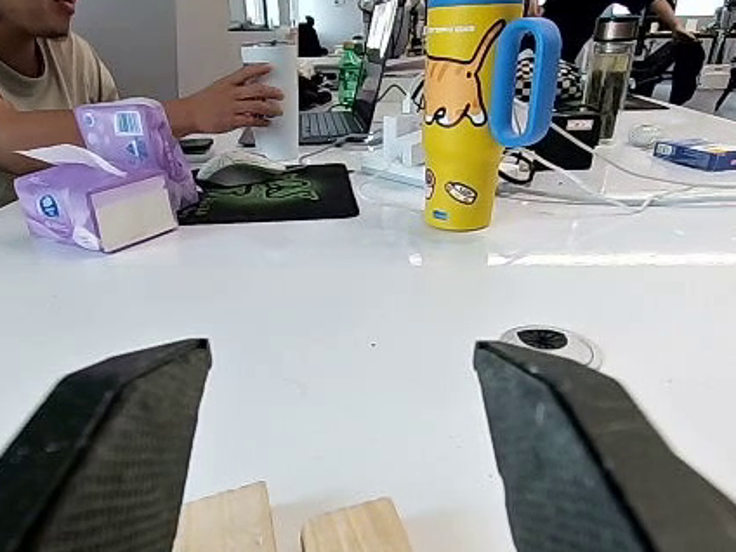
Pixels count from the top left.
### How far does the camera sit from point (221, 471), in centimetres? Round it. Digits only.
23

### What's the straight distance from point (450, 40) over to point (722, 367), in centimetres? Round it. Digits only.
33

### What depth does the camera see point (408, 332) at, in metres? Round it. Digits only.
0.35

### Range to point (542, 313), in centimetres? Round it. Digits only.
37

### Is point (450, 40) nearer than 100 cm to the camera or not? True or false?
true

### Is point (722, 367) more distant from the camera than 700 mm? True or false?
false

